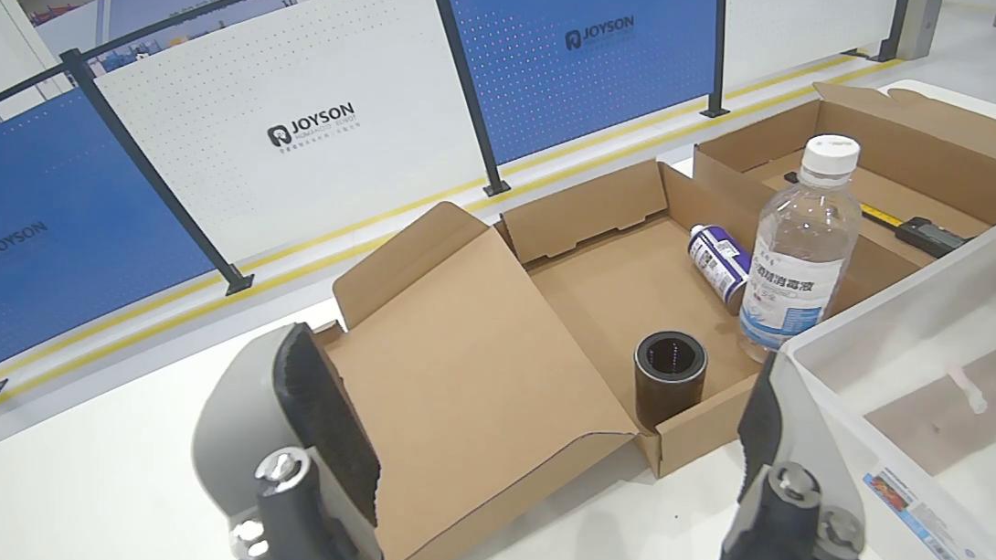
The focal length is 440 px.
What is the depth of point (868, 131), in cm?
53.0
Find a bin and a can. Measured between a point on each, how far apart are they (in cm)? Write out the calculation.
Bin: at (879, 458), depth: about 23.0 cm
Can: at (717, 256), depth: about 42.1 cm
Offset in the image plane: about 14.1 cm
Depth offset = 42.1 - 23.0 = 19.1 cm
Distance = sqrt(offset in the image plane^2 + depth offset^2) = sqrt(14.1^2 + 19.1^2) = 23.7 cm
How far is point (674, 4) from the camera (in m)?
2.246
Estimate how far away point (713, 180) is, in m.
0.525
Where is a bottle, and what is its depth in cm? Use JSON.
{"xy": [800, 256], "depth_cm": 29.0}
